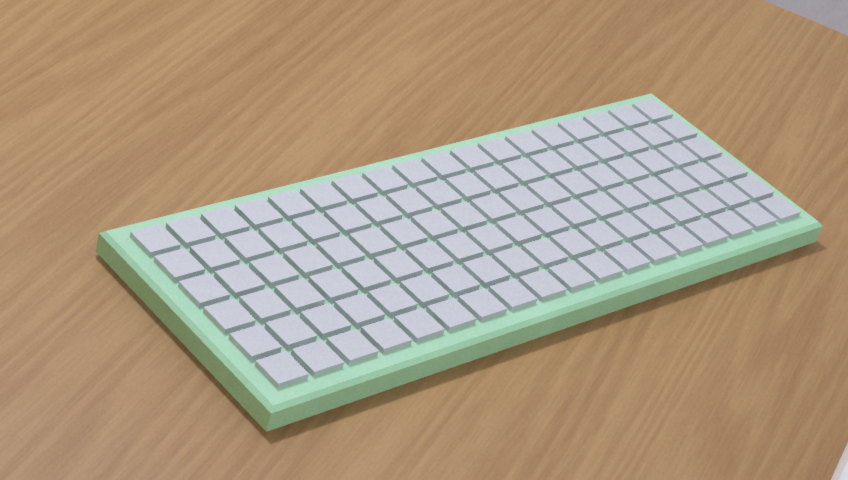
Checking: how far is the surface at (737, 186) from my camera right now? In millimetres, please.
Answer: approximately 1056 millimeters
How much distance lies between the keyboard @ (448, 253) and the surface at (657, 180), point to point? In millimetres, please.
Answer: approximately 148 millimeters
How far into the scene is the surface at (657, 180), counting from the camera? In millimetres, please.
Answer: approximately 1040 millimeters
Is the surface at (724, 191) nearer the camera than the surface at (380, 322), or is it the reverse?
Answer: the surface at (380, 322)
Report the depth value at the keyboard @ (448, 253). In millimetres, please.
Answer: approximately 945 millimeters
